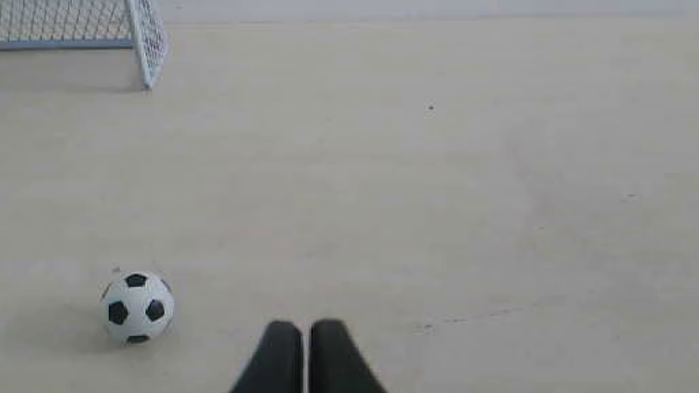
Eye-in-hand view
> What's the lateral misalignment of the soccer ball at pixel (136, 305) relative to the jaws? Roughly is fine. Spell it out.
left: eight centimetres
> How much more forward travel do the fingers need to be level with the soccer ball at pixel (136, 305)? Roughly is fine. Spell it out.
eighteen centimetres
